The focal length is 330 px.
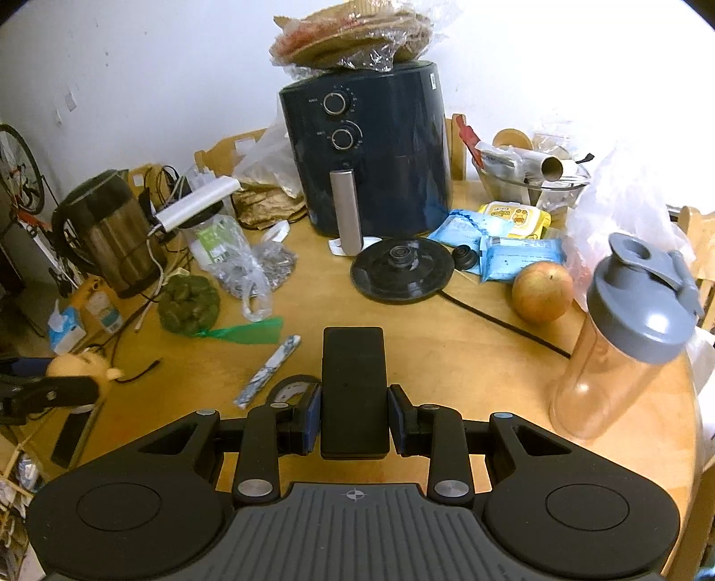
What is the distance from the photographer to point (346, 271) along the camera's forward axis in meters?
0.500

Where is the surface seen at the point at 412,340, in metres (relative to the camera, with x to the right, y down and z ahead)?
(0.061, 0.032, 0.392)

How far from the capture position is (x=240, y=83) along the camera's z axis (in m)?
0.571

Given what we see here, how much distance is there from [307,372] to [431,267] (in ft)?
0.717

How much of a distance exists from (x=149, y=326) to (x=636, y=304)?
1.977 ft

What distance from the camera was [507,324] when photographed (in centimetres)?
38.5

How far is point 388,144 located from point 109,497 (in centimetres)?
46.9

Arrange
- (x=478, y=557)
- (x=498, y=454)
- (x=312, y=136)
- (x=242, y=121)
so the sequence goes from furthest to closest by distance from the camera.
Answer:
1. (x=242, y=121)
2. (x=312, y=136)
3. (x=498, y=454)
4. (x=478, y=557)

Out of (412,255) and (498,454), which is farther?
(412,255)

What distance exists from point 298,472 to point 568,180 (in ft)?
1.800

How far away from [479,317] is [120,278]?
60.6cm

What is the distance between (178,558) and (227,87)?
0.801 m

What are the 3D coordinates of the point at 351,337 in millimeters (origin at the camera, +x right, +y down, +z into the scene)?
(-4, 11, 144)

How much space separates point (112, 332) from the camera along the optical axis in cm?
46.6

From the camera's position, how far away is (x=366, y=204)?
0.486 m

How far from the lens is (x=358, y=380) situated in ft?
0.434

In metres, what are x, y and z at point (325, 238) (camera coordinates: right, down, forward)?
(-0.060, -0.129, 0.569)

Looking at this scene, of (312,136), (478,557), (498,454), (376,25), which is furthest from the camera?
(312,136)

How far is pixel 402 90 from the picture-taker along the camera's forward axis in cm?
36.6

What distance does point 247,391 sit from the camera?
0.360 m

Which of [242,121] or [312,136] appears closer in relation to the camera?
[312,136]

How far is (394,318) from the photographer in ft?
1.379

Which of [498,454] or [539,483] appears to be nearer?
[539,483]
